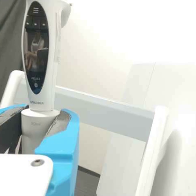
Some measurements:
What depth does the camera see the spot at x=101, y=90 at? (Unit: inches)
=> 43.6
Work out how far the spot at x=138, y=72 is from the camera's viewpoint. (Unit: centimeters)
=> 48.7
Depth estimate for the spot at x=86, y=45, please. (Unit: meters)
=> 1.123
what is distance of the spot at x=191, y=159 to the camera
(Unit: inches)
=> 10.3
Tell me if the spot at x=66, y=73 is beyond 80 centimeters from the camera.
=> Yes.
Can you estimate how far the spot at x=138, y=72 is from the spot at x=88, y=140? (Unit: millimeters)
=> 743
